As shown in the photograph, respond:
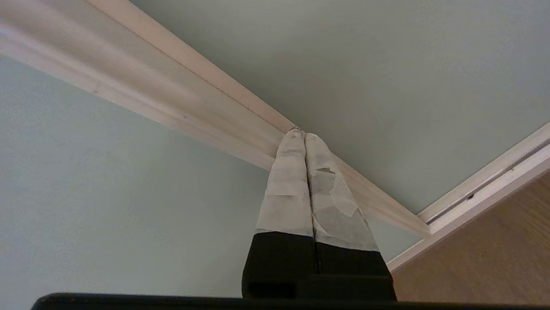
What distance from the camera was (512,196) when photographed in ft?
1.897

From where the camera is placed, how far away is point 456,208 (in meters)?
0.576

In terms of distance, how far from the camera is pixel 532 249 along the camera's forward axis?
0.533 m

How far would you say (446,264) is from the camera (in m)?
0.594

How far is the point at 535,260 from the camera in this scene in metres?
0.526

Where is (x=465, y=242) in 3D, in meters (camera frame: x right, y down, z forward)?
(0.410, 0.189, 0.595)

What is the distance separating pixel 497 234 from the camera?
0.570 meters

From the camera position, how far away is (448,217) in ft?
1.903

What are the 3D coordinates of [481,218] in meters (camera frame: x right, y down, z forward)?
(0.445, 0.137, 0.596)

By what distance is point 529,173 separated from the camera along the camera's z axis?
0.540 meters

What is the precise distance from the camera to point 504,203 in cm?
58.4
